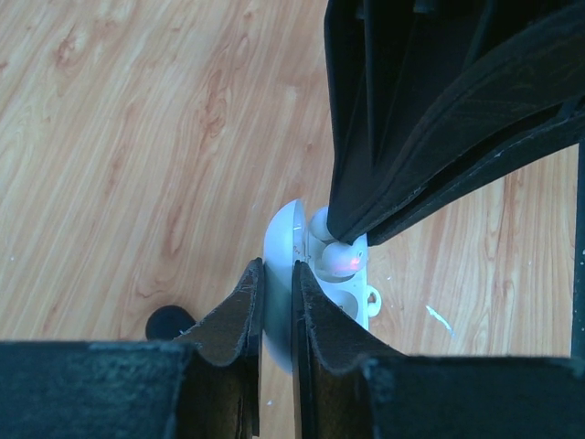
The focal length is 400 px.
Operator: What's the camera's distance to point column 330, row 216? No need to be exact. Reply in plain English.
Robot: Looks like 15 cm.
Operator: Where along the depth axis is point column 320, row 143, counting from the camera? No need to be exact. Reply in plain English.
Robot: Estimated at 40 cm.
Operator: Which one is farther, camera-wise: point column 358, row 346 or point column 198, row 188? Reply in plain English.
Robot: Point column 198, row 188 lies farther out.
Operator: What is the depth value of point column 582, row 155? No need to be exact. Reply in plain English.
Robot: I'd say 40 cm.
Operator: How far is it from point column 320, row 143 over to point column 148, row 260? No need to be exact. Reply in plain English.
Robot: Around 20 cm.
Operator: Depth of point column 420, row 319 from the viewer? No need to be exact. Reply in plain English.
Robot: Estimated at 34 cm.
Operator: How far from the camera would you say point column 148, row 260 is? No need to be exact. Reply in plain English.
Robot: Estimated at 36 cm.
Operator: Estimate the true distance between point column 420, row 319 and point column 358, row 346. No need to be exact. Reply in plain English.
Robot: Close to 29 cm.
